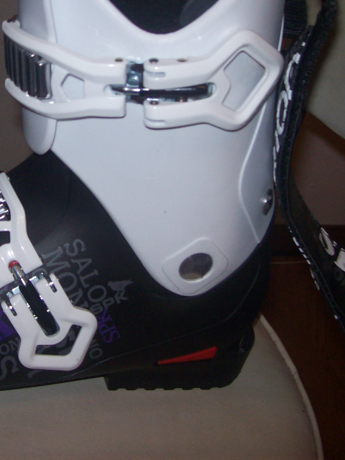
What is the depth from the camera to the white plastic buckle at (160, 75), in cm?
44.5
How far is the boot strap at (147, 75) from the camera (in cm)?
44.5
